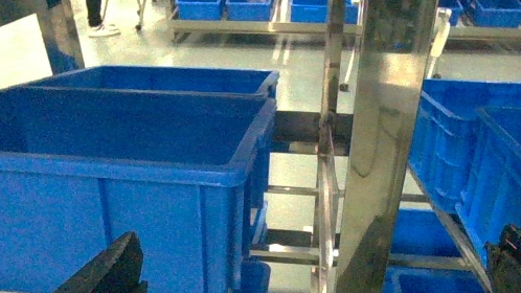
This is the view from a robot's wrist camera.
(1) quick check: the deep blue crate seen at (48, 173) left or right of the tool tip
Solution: Left
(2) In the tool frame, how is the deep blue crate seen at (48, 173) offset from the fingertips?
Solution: Left 0.229 meters; down 0.149 meters; forward 0.258 meters
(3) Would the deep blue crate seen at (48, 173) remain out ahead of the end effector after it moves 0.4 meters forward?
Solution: No
